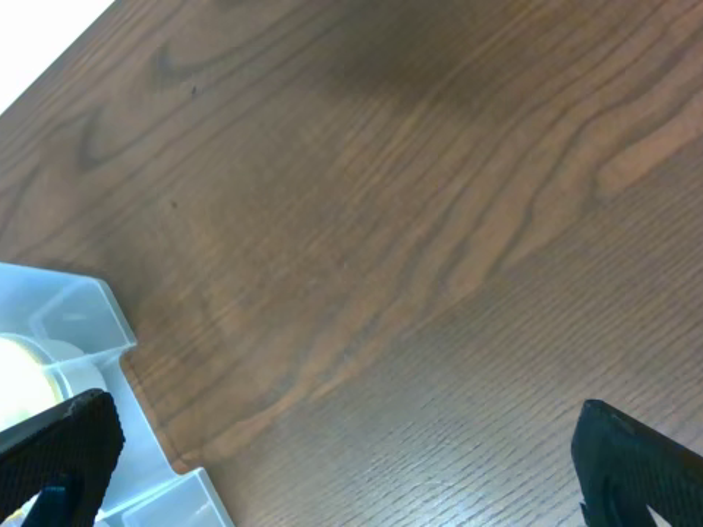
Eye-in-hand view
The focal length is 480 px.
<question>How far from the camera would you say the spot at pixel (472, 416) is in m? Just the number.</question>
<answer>0.292</answer>
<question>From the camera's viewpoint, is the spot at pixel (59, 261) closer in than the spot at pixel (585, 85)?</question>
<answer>No</answer>
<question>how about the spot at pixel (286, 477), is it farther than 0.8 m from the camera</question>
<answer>No</answer>
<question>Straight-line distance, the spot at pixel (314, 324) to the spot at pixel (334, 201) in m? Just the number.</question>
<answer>0.084</answer>
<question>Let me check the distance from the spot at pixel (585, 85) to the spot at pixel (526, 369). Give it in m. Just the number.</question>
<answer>0.173</answer>
